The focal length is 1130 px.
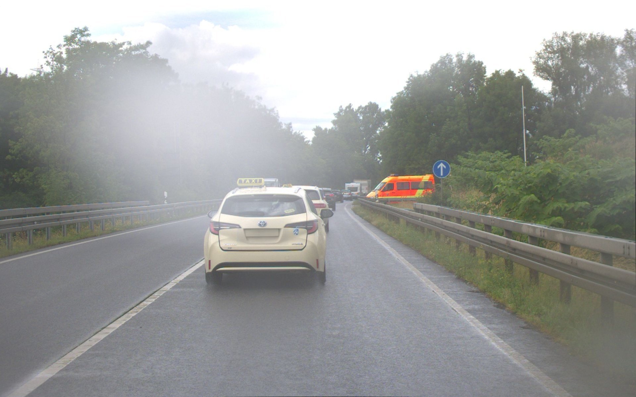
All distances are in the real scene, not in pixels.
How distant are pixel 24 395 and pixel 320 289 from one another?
808 cm

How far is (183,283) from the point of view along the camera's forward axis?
55.7 feet

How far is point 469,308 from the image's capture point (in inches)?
538

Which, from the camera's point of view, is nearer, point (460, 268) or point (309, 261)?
point (309, 261)

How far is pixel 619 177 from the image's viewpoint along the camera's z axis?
89.8 ft

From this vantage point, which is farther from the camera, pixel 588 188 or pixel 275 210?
pixel 588 188

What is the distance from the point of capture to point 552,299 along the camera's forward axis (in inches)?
545

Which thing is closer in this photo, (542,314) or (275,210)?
(542,314)

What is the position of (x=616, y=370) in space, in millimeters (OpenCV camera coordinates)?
(2389, 1392, 9013)

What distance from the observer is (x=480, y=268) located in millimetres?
18927

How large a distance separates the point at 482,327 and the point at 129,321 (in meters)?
3.86

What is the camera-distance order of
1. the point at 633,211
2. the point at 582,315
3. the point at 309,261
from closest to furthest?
the point at 582,315 → the point at 309,261 → the point at 633,211

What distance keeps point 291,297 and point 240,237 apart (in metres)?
1.12

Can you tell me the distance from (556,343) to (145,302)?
5880mm

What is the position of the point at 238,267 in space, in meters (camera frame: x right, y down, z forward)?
(-1.07, 1.00, 15.61)

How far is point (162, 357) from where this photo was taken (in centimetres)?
990

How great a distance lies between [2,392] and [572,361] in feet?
15.2

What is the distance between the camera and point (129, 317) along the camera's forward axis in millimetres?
12665

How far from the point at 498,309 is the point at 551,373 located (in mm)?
4686

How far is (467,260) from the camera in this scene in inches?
780

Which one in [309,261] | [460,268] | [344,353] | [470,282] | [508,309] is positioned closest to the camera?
[344,353]

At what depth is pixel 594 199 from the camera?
2728 centimetres

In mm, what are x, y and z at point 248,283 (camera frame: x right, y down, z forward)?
(-940, 1228, 15762)
